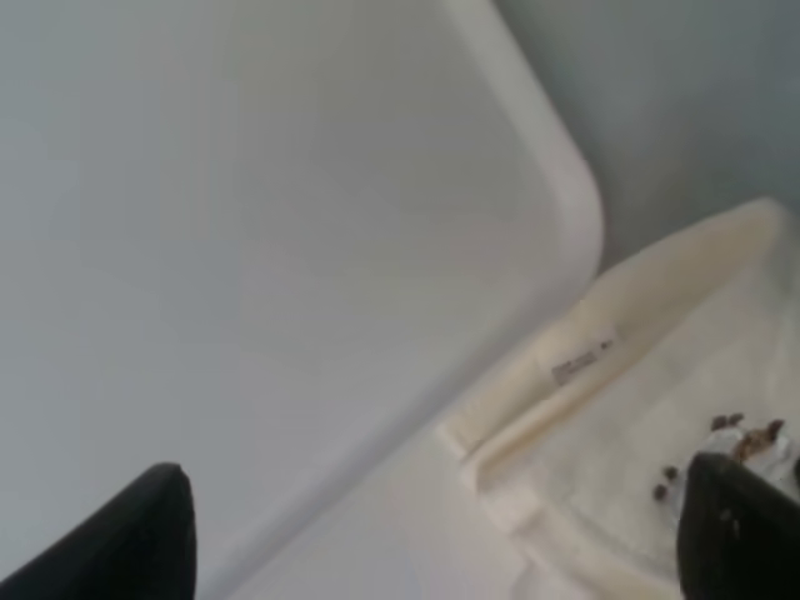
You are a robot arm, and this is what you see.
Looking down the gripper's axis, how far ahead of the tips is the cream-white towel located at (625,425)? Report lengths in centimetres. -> 13.1
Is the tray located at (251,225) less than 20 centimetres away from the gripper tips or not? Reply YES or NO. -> YES
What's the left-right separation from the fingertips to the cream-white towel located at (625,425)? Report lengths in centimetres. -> 7.5 to the right
